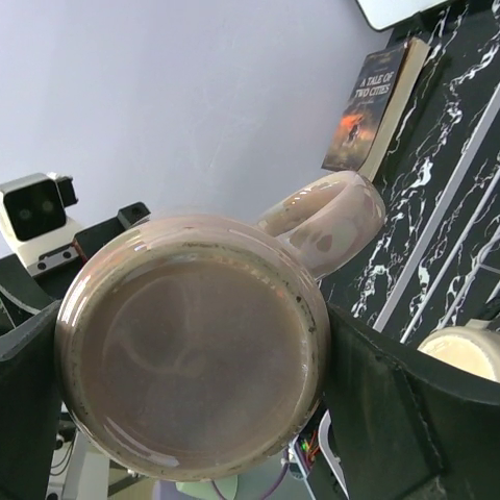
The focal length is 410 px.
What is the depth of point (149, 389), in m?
0.120
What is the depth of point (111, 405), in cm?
11.9
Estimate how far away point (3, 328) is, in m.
0.336
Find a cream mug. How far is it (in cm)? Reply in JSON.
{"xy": [193, 333], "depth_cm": 11.7}
